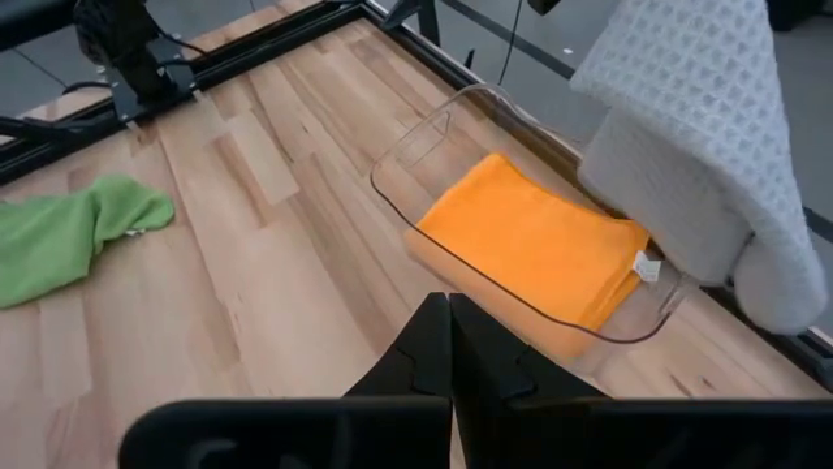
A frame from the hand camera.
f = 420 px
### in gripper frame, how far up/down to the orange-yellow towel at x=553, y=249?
Down 3.8 in

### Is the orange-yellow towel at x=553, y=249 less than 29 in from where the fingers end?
Yes

